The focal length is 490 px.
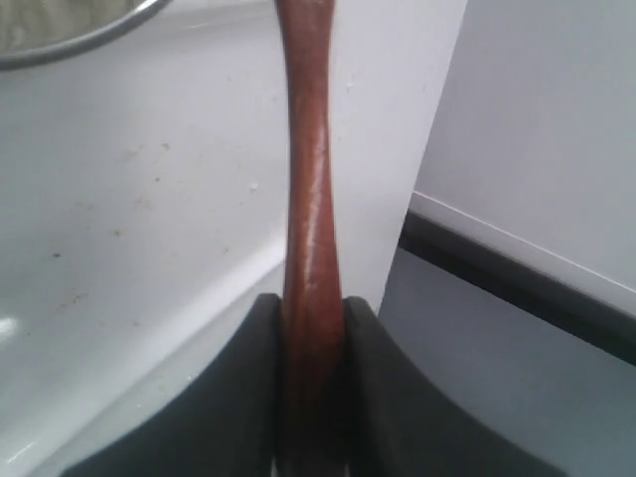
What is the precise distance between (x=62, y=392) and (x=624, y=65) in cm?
90.6

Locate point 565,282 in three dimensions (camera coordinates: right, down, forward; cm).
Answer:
(52.1, 14.0, 103.3)

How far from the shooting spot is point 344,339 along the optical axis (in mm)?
101

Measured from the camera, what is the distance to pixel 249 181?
0.29m

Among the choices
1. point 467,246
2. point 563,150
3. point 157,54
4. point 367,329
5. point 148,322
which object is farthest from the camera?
point 467,246

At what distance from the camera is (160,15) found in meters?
0.19

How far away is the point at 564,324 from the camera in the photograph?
3.487 ft

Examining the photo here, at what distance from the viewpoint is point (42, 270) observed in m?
0.19

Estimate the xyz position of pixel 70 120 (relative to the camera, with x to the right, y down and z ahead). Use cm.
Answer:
(-8.8, -3.4, 17.6)

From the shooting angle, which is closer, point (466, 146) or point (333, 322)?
point (333, 322)

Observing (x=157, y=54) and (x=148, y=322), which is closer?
(x=157, y=54)

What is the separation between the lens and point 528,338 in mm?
1051

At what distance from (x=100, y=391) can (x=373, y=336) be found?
0.653ft

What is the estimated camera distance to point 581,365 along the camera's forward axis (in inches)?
39.66

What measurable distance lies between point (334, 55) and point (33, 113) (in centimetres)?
20.4

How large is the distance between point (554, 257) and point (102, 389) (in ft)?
3.23

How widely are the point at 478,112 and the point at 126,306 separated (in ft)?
2.88

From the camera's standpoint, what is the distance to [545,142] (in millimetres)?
928

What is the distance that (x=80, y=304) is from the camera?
0.21 meters

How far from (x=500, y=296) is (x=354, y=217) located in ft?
2.61

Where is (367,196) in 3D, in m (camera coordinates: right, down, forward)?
(0.050, -0.019, 0.482)

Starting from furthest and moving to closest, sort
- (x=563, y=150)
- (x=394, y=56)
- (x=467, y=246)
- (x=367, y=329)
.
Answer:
1. (x=467, y=246)
2. (x=563, y=150)
3. (x=394, y=56)
4. (x=367, y=329)

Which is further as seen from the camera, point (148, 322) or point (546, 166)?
point (546, 166)
